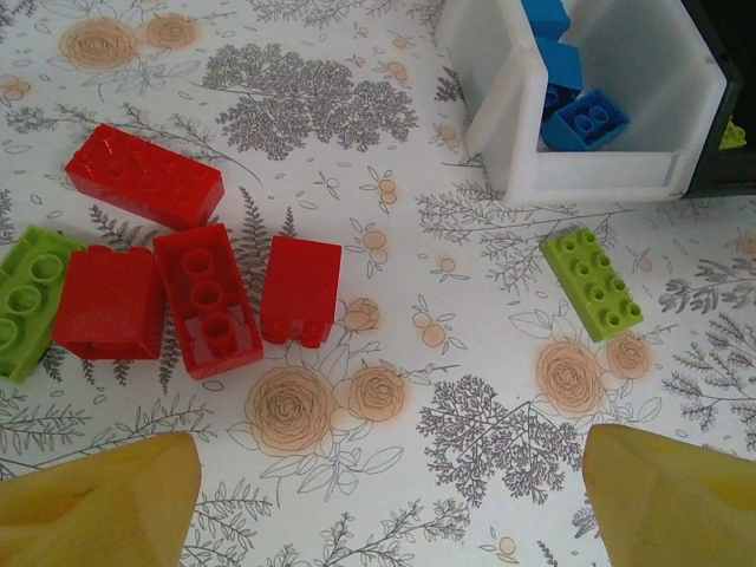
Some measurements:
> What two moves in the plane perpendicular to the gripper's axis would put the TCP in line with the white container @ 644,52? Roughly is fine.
Shift 16 centimeters right and 8 centimeters up.
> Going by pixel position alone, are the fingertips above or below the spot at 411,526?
In the frame, the fingertips are above the spot at 411,526.
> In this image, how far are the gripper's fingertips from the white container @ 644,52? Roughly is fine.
Something like 31 centimeters.
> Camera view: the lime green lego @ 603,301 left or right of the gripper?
Right, as far as I can tell.
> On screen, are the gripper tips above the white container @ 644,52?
No.
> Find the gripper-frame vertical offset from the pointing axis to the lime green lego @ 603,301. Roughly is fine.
The gripper should go 5 centimeters down.
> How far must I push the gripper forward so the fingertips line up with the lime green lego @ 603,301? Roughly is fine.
16 centimeters from the fingertips.
